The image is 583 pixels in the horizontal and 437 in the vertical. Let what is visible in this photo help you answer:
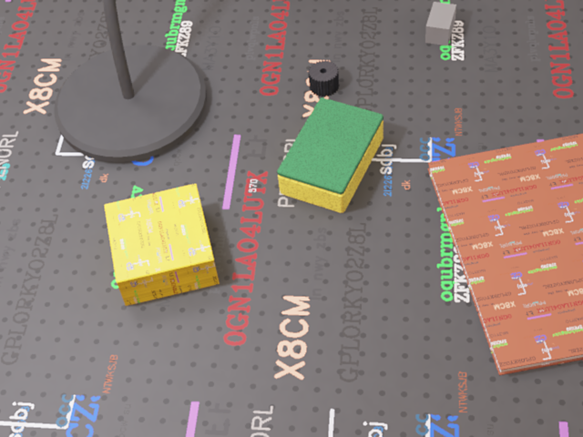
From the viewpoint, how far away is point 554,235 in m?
0.918

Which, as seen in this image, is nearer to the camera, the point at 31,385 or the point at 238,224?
the point at 31,385

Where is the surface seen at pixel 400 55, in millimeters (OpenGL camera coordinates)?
(117, 176, -1085)

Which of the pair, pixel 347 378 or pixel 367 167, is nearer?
pixel 347 378

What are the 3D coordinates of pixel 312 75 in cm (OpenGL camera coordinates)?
(2.2, 15.0, -104.5)

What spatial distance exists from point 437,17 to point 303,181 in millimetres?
268

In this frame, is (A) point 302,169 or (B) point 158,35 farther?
(B) point 158,35

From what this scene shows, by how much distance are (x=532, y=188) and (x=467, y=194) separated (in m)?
0.061

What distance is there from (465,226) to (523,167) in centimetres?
9.1

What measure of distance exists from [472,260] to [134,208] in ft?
1.032

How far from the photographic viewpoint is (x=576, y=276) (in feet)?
2.921

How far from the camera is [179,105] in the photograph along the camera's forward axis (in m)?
1.040

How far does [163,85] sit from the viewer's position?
106.0 cm

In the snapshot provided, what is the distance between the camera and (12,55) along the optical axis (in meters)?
1.132

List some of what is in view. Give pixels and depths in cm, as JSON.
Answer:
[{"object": "block", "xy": [440, 24], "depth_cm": 107.6}, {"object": "sponge", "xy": [331, 155], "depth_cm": 96.2}, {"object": "box", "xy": [160, 245], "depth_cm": 90.5}, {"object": "gear", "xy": [323, 78], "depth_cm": 104.1}]

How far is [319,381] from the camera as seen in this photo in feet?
2.811

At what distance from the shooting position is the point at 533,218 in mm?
931

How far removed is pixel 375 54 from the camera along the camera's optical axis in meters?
1.090
